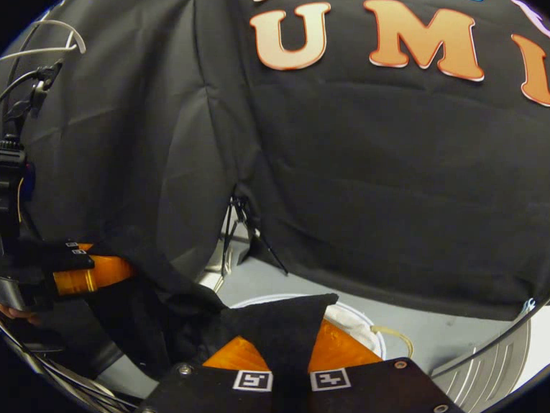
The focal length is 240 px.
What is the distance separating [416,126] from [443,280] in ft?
2.27

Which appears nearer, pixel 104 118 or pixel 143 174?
pixel 104 118

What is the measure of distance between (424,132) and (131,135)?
3.469 feet

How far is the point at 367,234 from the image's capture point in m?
0.85

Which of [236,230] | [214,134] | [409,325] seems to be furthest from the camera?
[236,230]

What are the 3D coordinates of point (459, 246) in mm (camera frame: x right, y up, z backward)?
(674, -173, -638)

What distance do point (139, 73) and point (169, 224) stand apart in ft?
2.57

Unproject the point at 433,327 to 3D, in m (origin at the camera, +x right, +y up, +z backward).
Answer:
(0.666, -0.593, -0.682)

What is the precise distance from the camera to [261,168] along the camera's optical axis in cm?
105.0

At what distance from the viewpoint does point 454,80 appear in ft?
1.42

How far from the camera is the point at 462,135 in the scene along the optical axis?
0.50 m

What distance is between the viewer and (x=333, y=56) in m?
0.62

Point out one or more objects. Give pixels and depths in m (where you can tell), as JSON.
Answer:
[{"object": "garment", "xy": [274, 329]}, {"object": "tripod-like stand", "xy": [242, 209], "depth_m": 1.075}]

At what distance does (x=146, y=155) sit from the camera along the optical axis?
831 millimetres

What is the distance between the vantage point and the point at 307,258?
3.618 ft

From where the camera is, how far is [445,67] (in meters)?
0.43

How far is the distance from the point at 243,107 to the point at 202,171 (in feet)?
1.25

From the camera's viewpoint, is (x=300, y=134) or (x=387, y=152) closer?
(x=387, y=152)
